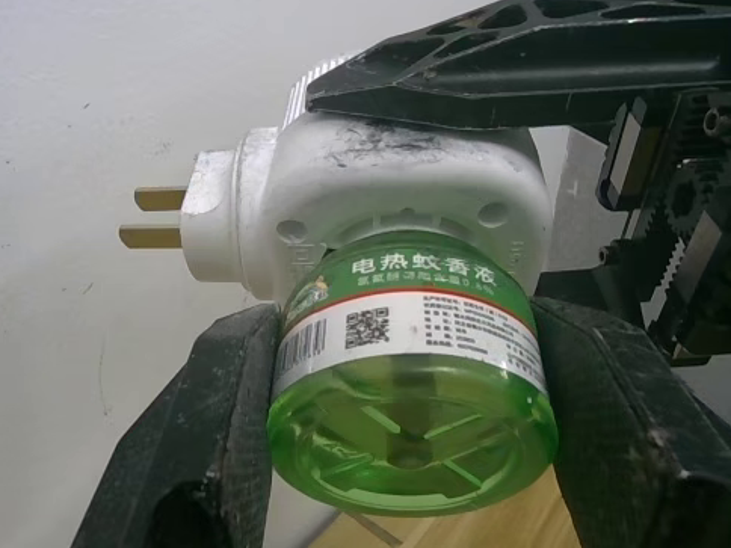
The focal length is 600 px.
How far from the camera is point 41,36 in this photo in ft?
0.706

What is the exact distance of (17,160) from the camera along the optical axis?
0.219 meters

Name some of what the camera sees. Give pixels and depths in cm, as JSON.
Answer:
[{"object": "green liquid bottle", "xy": [411, 403], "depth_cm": 7.5}, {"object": "mosquito repellent heater", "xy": [394, 193], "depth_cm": 9.2}]

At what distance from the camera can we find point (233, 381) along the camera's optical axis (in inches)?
2.77

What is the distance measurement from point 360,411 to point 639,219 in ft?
0.297

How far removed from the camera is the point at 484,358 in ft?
0.243

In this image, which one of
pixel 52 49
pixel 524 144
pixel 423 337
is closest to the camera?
pixel 423 337

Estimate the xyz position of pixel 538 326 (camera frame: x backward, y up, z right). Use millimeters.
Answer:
(-89, -8, 26)

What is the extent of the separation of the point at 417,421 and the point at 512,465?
0.051 ft

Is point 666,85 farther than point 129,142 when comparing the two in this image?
No

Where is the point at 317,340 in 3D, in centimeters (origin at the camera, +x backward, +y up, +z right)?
(-7.7, -0.9, -0.6)

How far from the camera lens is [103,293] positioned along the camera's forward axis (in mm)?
266

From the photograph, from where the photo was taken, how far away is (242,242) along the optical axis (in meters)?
0.103

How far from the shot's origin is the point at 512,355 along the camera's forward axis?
77 millimetres

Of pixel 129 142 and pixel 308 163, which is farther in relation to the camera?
pixel 129 142

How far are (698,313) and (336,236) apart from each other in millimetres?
66

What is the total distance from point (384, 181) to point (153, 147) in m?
0.211

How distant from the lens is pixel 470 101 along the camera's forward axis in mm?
98
